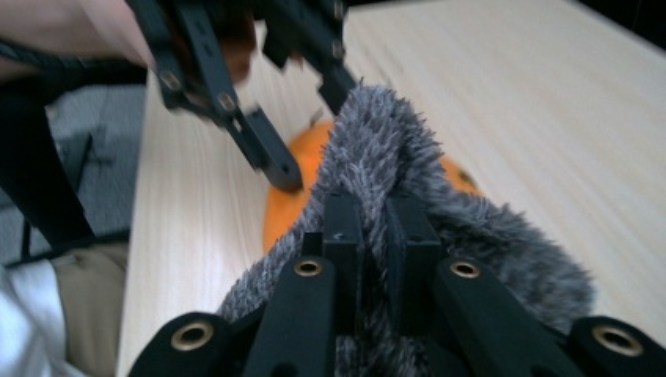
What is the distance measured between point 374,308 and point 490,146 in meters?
0.276

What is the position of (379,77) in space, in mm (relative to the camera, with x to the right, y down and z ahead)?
(53, -126, 388)

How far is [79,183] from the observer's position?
1179 mm

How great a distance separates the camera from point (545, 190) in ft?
0.922

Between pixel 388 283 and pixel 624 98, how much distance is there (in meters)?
0.419

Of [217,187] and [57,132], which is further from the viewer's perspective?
[57,132]

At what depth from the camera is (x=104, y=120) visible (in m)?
1.393

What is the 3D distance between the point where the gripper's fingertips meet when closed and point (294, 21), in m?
0.107

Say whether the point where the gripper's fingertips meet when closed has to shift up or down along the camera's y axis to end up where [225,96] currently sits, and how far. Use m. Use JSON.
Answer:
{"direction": "up", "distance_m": 0.045}

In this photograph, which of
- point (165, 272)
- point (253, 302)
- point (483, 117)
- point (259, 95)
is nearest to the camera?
point (253, 302)

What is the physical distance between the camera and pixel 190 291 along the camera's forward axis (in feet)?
0.762

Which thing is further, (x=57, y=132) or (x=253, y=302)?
(x=57, y=132)

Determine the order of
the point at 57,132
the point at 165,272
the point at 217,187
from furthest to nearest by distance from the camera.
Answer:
the point at 57,132 → the point at 217,187 → the point at 165,272

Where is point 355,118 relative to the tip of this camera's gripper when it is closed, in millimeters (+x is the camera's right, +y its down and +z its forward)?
(-1, -30, 2)

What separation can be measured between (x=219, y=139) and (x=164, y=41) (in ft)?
0.633

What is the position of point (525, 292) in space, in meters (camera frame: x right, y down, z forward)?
(0.050, 0.027, 0.088)

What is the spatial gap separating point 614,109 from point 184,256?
42.9 centimetres

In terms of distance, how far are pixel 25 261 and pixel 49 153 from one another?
139 millimetres

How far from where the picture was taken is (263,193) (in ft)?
0.935

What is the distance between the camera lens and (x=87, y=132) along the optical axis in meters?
1.343

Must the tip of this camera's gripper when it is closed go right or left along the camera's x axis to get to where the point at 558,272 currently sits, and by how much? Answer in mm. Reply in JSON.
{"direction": "right", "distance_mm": 50}

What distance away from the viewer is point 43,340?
10.62 inches

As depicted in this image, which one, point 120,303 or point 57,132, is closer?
point 120,303

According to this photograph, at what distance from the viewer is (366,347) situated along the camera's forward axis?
0.271 ft

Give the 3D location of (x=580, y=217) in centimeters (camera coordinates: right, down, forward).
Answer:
(19.2, 2.3, 26.3)

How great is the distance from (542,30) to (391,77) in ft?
0.782

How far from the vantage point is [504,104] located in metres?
0.353
